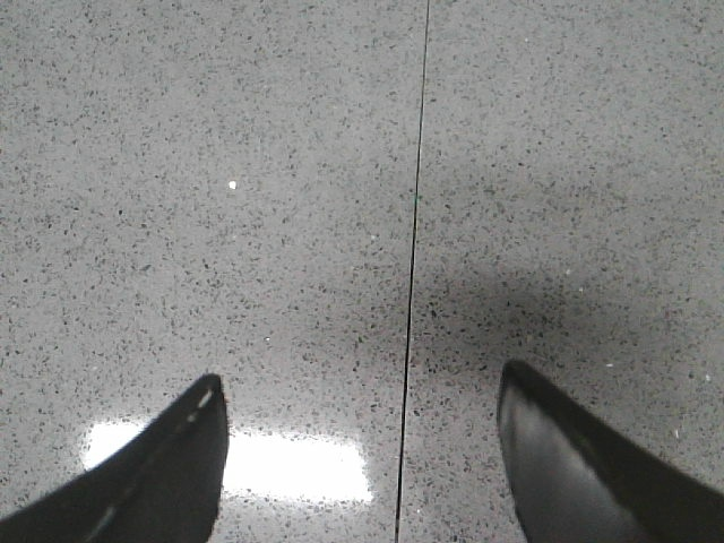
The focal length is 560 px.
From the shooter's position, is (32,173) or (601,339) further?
(32,173)

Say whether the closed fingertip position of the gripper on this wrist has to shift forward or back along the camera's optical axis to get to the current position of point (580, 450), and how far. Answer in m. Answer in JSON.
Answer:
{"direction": "back", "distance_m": 0.036}

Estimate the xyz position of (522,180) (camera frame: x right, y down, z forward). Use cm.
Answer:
(9.6, -4.6, 32.7)

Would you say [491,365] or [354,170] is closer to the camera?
[491,365]

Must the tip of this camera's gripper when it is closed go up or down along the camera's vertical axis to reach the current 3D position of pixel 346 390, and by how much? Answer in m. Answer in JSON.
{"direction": "down", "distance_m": 0.041}

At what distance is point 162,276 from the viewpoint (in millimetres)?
321

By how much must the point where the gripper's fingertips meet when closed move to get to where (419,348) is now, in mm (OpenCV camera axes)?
(31, 19, 195)

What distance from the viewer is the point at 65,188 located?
1.085 ft

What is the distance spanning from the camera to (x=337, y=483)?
0.30 metres

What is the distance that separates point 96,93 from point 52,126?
3.3 centimetres

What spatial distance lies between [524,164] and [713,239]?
4.45 inches

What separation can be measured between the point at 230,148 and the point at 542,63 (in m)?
0.20

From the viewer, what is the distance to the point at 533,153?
0.33 metres

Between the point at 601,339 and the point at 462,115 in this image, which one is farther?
the point at 462,115

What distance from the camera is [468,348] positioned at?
0.31 m

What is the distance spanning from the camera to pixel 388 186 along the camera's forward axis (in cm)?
32.8

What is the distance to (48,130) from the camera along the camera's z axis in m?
0.34

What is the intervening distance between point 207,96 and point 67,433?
0.21 meters

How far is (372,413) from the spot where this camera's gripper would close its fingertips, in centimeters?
19.7

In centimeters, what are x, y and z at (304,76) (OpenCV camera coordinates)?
(-3.3, -11.1, 34.0)

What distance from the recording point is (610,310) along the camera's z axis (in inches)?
12.31

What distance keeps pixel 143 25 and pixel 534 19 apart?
241 mm

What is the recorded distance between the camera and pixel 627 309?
31.3 cm

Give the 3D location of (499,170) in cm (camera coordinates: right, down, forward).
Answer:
(8.3, -5.2, 32.8)

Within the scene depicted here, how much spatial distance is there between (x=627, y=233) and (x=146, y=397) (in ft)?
0.94
